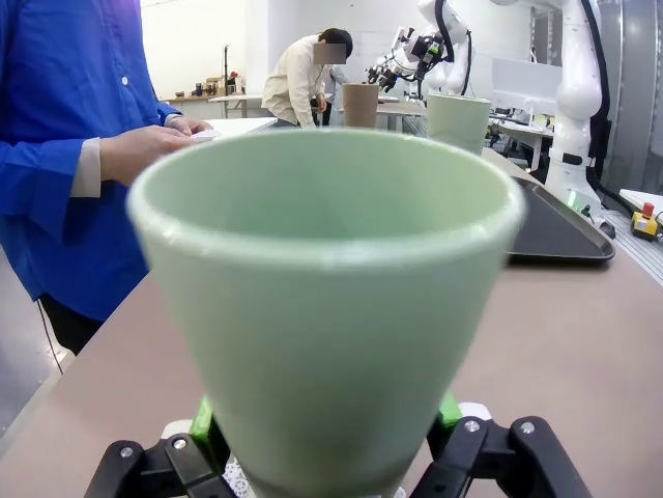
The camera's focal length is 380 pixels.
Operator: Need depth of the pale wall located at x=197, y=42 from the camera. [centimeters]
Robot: Roughly 393.2 cm
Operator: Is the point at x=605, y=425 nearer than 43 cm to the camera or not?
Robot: Yes
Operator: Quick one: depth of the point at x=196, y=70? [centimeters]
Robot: Roughly 409.8 cm
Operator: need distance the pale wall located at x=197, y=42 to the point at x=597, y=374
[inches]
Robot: Roughly 194.4 in
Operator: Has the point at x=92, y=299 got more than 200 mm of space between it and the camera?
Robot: Yes
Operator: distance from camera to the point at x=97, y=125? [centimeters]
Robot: Roughly 42.8 cm
